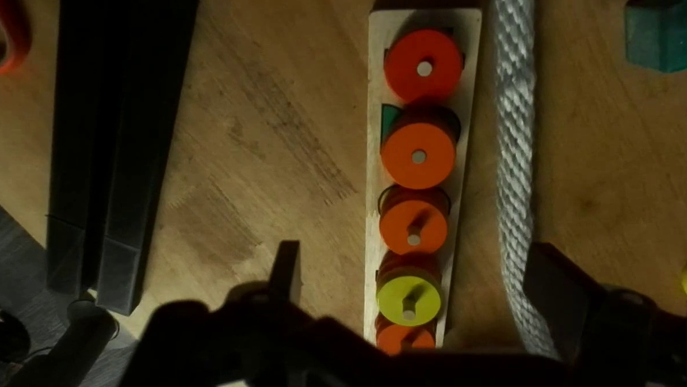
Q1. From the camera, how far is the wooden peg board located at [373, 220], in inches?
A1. 10 in.

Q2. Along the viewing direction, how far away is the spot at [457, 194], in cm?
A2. 24 cm.

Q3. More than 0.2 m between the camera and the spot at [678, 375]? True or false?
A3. False.

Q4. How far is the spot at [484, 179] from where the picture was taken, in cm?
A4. 24 cm.

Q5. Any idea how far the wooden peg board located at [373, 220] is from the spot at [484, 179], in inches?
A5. 3 in.

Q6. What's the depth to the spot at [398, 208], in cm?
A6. 22 cm.

